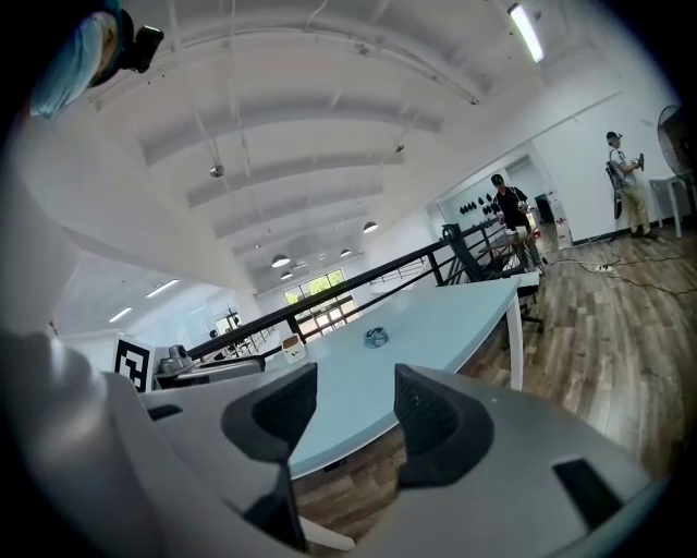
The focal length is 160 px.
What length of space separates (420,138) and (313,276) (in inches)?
250.67

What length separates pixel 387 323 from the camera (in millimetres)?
853

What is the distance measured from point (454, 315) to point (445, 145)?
17.132 ft

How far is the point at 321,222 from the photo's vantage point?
6047 mm

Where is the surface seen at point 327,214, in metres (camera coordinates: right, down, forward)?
(-0.821, -2.403, 5.766)

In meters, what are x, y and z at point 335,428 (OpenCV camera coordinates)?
(-0.030, 0.326, 0.287)

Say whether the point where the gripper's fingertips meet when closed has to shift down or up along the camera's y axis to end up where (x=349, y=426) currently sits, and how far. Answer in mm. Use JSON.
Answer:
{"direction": "down", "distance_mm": 260}

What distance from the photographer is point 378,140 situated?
339.1 centimetres

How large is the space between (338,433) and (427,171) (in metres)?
5.939

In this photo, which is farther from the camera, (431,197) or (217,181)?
(431,197)

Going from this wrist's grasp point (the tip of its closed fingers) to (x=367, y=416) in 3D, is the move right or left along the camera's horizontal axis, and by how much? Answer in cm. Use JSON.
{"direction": "right", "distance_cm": 4.5}

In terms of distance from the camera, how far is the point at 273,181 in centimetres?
340.9

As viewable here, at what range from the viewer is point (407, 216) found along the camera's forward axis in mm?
5873

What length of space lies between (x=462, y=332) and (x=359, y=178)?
18.083 ft

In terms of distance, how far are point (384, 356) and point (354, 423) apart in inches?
10.41

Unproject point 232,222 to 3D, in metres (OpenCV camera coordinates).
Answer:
(-3.259, -1.583, 3.890)

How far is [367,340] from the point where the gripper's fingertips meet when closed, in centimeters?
54.4

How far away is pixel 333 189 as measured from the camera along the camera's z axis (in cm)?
477.9

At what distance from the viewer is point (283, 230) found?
17.762ft

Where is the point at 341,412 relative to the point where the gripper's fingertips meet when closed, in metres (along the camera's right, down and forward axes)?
(-0.013, 0.268, 0.228)

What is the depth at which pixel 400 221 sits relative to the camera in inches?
245.57

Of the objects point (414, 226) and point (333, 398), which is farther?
point (414, 226)

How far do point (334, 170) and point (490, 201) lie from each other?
16.943 feet

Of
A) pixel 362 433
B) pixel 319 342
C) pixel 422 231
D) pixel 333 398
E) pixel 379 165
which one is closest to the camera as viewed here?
pixel 362 433

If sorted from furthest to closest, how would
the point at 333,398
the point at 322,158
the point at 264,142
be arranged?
the point at 322,158 > the point at 264,142 > the point at 333,398

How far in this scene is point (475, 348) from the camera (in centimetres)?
38.5

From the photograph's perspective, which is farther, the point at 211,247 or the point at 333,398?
the point at 211,247
